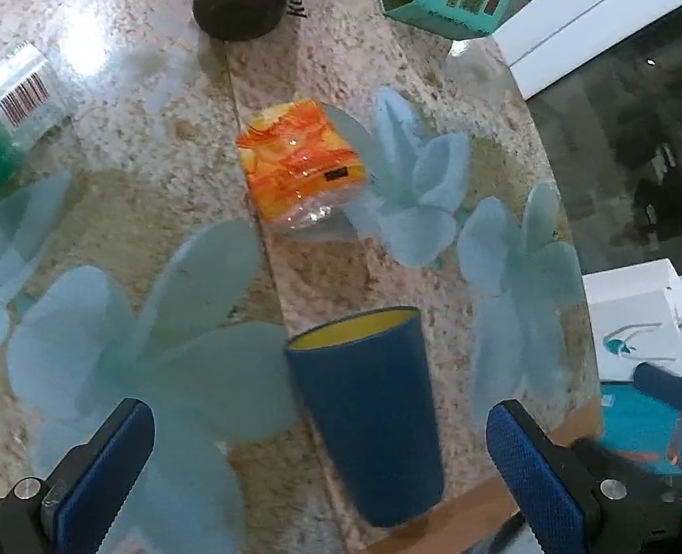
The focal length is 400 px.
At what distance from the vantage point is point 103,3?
0.722ft

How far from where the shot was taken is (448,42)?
1.185 ft

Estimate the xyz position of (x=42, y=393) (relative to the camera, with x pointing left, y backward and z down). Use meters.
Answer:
(0.170, -0.174, 0.065)

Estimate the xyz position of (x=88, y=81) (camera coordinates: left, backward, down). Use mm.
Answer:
(172, -211, -137)

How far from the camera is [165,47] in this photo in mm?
237

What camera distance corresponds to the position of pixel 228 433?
0.216 metres

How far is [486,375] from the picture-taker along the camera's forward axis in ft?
0.989

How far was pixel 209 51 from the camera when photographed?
25.1 centimetres

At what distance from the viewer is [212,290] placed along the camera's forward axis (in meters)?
0.227

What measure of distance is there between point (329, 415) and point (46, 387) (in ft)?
0.536

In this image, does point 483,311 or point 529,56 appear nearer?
point 483,311

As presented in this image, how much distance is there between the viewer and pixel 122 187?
0.213 meters

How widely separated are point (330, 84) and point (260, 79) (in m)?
0.056

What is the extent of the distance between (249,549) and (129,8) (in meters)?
0.401

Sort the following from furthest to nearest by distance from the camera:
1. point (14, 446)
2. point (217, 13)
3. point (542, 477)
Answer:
point (217, 13), point (14, 446), point (542, 477)

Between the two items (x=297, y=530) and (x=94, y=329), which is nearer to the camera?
(x=94, y=329)

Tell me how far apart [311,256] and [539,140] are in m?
0.311

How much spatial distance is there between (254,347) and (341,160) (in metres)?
0.119

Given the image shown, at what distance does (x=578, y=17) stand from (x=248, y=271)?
30.98 inches

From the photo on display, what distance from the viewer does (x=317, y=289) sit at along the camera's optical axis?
254 mm

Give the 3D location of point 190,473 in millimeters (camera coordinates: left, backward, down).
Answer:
(87, -202, 115)

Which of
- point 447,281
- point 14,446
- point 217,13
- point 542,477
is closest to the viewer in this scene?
point 542,477
